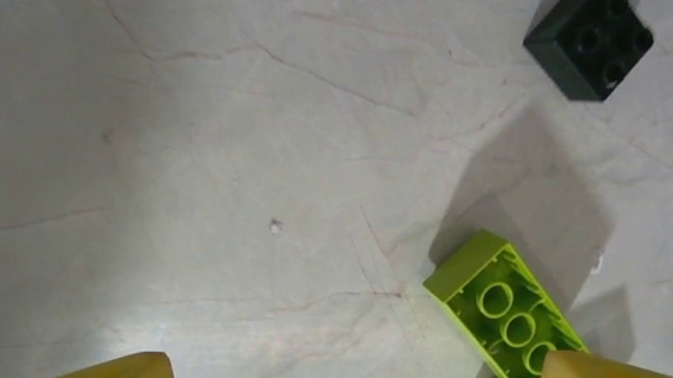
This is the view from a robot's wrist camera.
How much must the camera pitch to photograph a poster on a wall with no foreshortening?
about 73 deg
